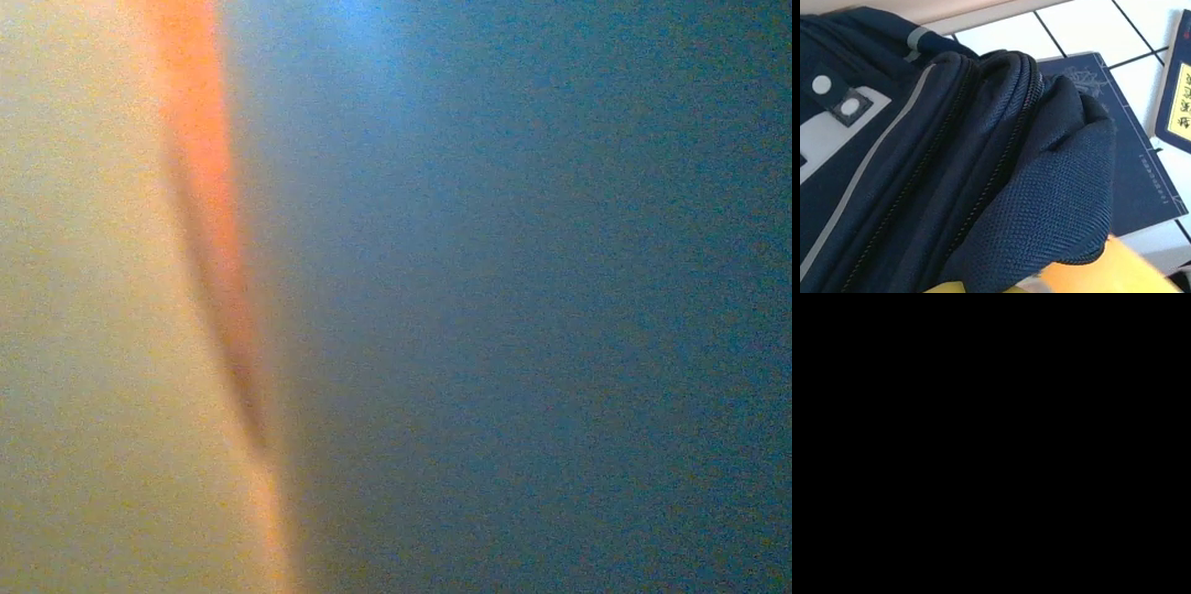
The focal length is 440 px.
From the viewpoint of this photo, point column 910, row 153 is 124 mm away.
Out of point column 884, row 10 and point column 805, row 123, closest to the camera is point column 805, row 123.
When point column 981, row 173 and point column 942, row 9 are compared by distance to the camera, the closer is point column 981, row 173.
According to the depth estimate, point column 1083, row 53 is 468 mm from the camera.
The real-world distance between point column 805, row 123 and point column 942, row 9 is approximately 195 mm.
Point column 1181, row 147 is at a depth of 427 mm.
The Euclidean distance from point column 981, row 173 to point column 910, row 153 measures 25 mm.
